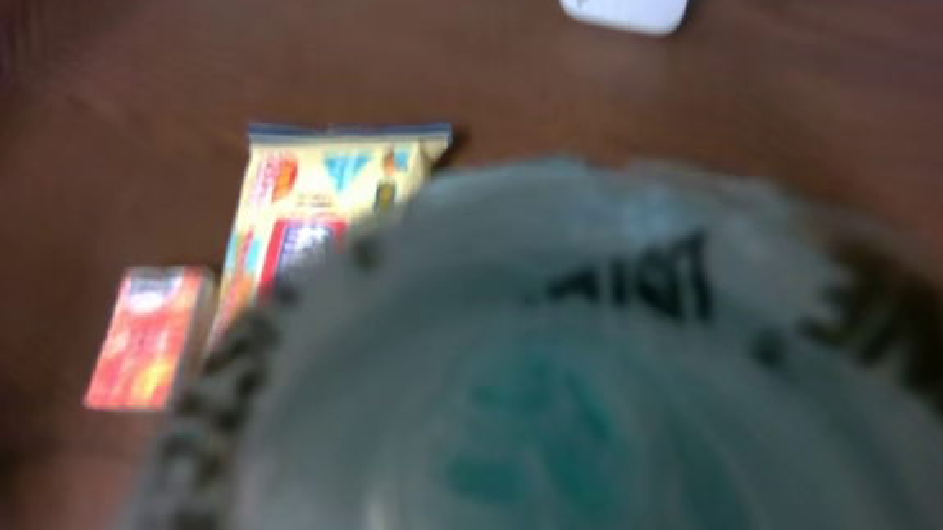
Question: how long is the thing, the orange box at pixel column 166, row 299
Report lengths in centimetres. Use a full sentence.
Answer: The estimated length of the orange box at pixel column 166, row 299 is 7.8 cm.

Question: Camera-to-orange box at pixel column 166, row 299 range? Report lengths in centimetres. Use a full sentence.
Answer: The estimated depth of the orange box at pixel column 166, row 299 from the camera is 29.7 cm.

